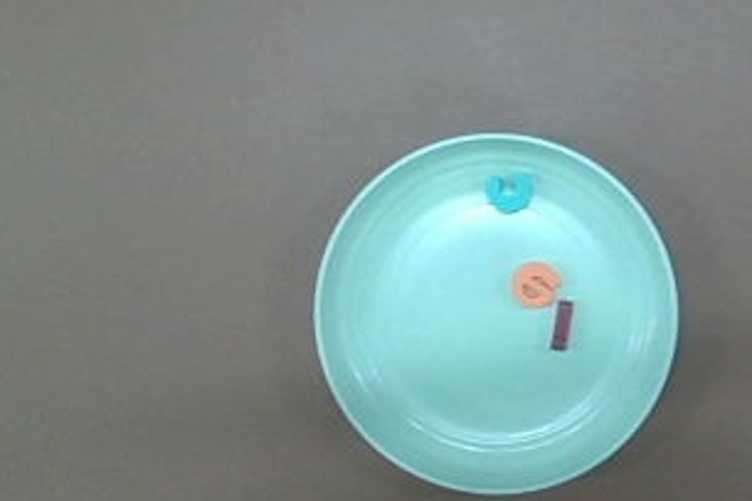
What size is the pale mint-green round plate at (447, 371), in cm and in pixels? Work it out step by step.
Real span ≈ 19.6 cm
Opposite edges: (316, 313), (676, 313)
Span in pixels = 676 - 316 = 360 px
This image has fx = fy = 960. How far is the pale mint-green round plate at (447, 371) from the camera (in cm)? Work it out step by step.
Distance from the camera = focal length * real span / span in pixels = 960 * 19.6 / 360 = 52.3 cm
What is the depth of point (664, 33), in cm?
53.0
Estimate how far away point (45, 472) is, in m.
0.559
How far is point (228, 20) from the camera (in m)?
0.537
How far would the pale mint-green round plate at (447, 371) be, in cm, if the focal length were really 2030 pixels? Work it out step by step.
Distance from the camera = focal length * real span / span in pixels = 2030 * 19.6 / 360 = 110.5 cm
